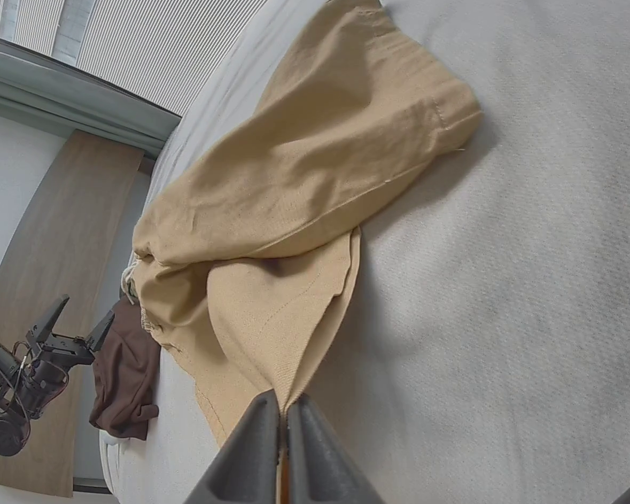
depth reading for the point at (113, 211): 39.3 inches
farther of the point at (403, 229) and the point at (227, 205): The point at (227, 205)
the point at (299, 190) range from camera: 6.3 inches
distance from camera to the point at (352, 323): 6.2 inches
